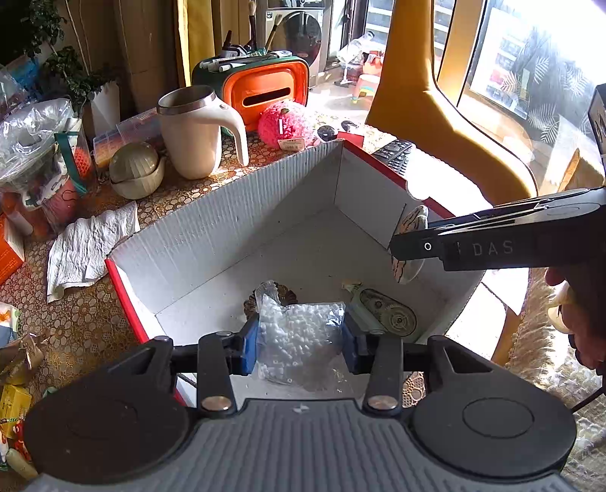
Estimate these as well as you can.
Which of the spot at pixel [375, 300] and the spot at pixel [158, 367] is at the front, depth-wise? The spot at pixel [158, 367].
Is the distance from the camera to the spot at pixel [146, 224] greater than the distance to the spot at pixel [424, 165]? No.
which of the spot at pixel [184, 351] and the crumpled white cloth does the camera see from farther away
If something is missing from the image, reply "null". The crumpled white cloth.
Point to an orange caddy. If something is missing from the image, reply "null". [264, 94]
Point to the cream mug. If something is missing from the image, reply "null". [193, 132]
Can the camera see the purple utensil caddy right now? No.
